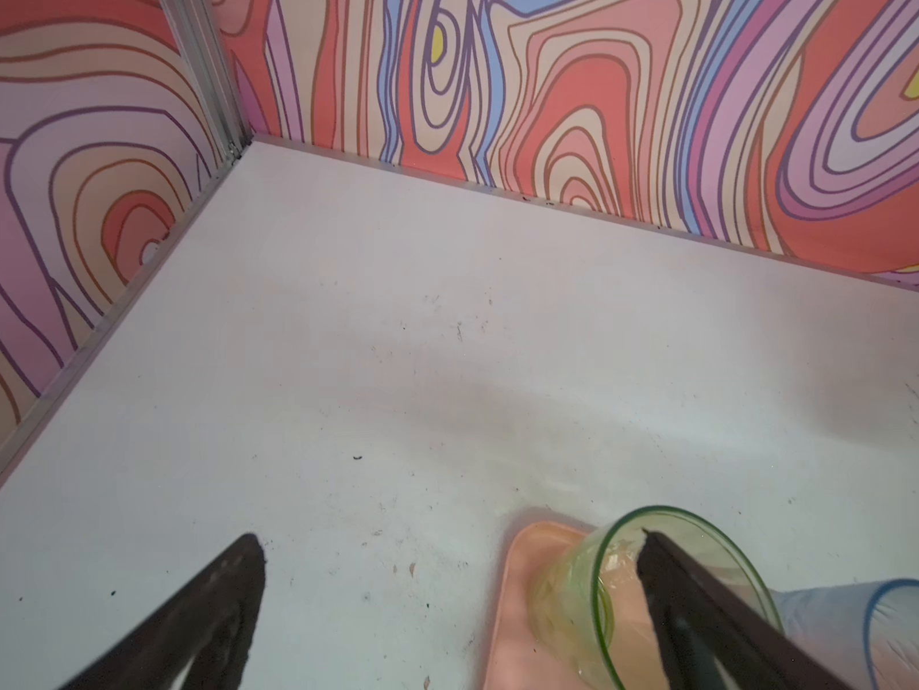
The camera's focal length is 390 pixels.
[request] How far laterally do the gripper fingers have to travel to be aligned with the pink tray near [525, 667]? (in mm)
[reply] 52 to the right
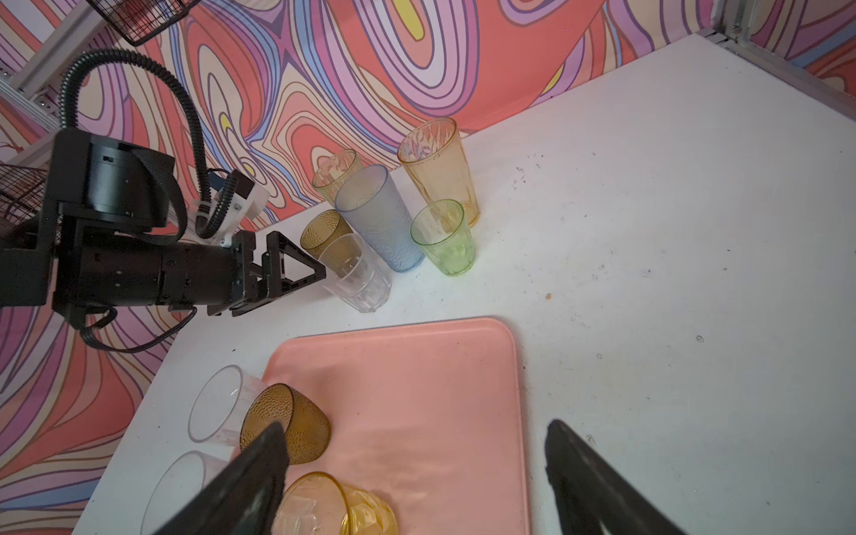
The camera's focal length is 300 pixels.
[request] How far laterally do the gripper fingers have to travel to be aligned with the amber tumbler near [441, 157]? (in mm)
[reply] 41 to the right
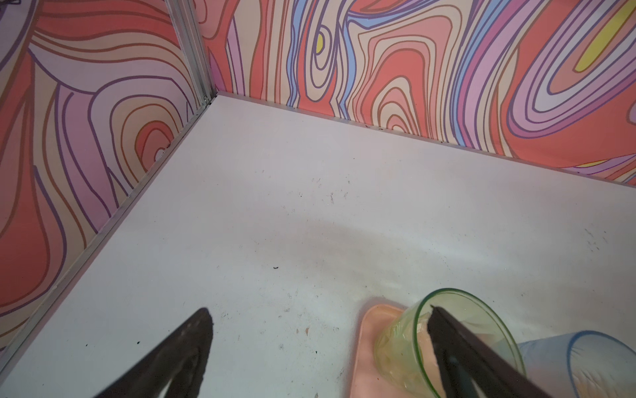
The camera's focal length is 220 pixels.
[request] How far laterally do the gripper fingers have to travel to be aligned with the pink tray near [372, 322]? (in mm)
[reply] 72 to the right
